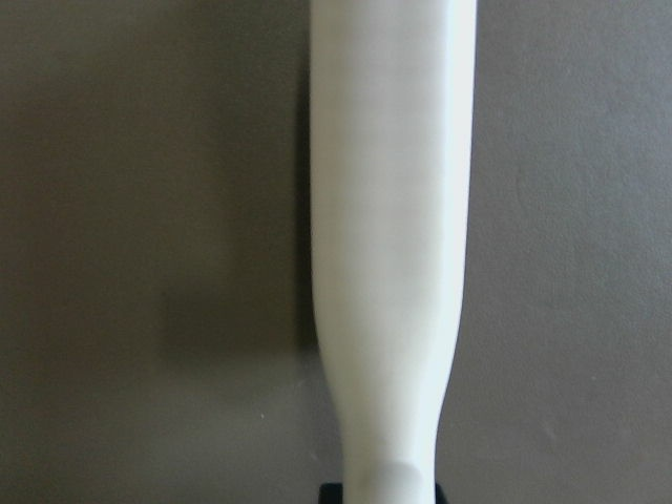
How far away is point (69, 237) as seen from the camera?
0.18m

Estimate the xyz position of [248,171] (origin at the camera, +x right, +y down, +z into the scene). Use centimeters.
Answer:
(-3.3, -2.9, 17.9)

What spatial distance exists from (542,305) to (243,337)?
0.12 metres

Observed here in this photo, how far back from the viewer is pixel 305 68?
0.18 metres

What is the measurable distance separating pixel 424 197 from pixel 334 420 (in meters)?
0.11

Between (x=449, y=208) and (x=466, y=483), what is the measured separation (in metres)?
0.13

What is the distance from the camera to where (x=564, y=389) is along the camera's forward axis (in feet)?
0.62

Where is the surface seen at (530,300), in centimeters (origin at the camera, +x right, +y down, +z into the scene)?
(7.4, 1.9, 18.5)

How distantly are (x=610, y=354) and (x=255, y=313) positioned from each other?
138 millimetres

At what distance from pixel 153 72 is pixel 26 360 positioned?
119mm

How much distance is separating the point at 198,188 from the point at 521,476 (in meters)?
0.17

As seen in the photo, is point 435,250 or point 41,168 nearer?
point 435,250

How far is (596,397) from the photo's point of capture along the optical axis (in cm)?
18.9

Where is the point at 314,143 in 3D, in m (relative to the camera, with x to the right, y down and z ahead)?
(-0.006, -0.028, 0.125)

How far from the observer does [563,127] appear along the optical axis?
179mm

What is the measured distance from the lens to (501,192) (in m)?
0.18

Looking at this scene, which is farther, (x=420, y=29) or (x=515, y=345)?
(x=515, y=345)

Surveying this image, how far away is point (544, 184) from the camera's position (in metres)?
0.18

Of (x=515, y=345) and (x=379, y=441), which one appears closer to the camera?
(x=379, y=441)

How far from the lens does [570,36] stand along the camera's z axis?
17.6cm

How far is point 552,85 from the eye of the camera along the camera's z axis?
178 mm
